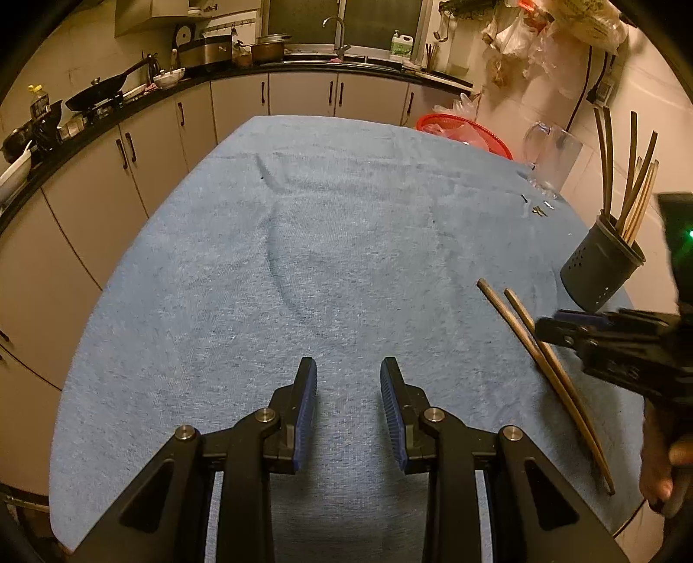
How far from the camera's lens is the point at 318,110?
1.16 m

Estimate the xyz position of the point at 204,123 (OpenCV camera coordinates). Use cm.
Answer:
(-77.5, -95.4, 107.0)

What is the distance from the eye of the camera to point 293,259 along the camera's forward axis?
20.4cm

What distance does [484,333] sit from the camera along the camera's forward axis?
0.18 metres

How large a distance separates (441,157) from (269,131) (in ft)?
0.97

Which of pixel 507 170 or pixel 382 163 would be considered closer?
pixel 382 163

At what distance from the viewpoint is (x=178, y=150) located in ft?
3.08

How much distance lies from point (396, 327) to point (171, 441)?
0.490 feet

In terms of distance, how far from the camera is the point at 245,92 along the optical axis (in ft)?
3.44

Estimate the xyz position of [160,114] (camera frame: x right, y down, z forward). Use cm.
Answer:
(-77.8, -77.0, 70.9)

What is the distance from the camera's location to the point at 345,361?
15.9 centimetres

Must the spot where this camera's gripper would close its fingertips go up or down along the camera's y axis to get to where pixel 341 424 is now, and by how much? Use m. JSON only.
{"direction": "down", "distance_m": 0.035}

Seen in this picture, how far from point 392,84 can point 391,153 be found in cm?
110.2

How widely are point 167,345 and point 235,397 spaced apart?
2.43 inches

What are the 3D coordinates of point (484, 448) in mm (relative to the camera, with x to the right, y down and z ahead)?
(44, 48, 66)

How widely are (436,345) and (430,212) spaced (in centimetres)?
16.0

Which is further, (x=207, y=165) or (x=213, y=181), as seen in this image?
(x=207, y=165)

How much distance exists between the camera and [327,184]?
0.28 m

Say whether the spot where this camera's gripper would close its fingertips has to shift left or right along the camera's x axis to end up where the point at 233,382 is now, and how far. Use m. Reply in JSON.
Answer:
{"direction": "left", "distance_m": 0.066}

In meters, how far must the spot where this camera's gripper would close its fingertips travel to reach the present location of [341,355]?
0.03

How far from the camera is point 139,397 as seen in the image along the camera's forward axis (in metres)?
0.12

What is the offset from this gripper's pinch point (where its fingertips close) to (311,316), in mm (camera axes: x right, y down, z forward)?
(-23, -22, 45)

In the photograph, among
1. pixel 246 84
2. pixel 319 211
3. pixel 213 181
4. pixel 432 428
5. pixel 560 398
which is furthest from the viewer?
pixel 246 84

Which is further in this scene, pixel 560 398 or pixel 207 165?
pixel 207 165

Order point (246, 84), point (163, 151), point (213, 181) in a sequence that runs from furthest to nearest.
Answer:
point (246, 84), point (163, 151), point (213, 181)

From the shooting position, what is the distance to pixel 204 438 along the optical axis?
2.75 inches

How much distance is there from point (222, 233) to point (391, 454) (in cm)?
21.4
